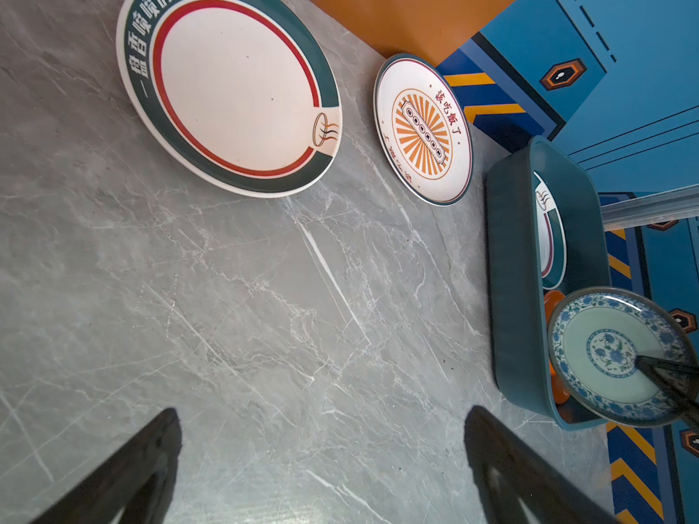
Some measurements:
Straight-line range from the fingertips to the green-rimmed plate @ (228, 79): 0.256 meters.
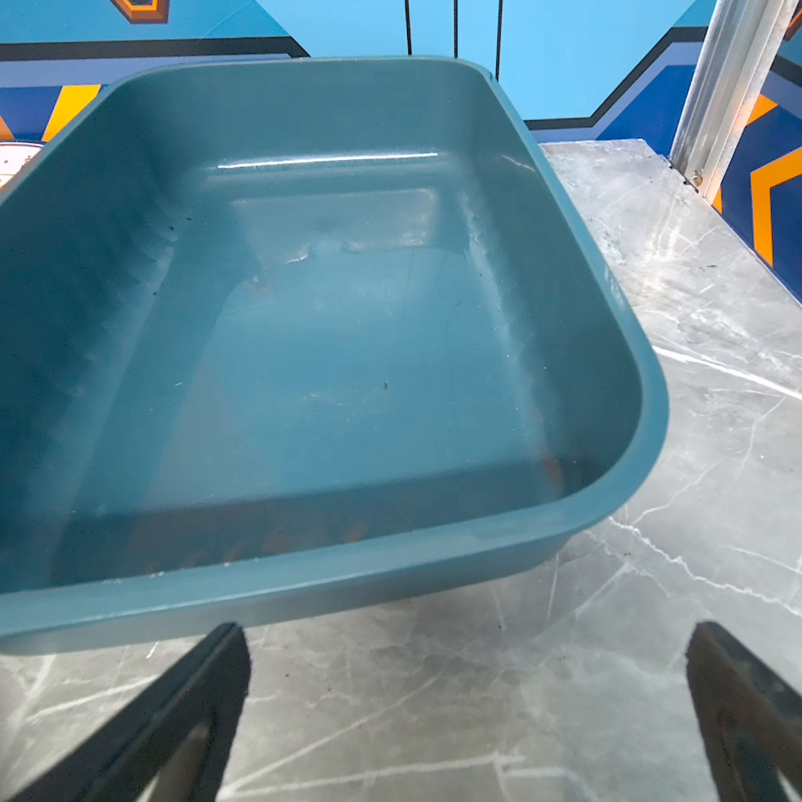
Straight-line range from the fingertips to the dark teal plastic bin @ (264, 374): 0.174 meters.
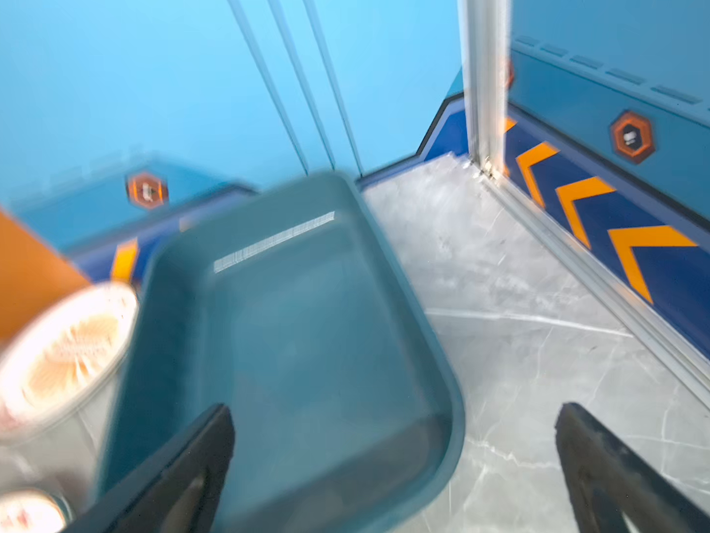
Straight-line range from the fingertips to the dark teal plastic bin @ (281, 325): 0.296 meters.
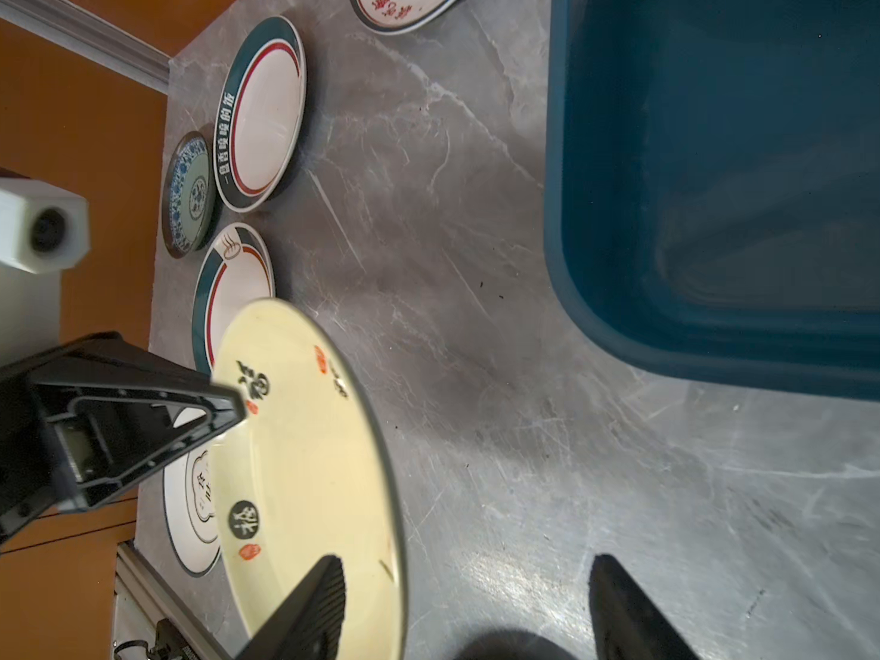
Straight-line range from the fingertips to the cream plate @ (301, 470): 0.111 meters.
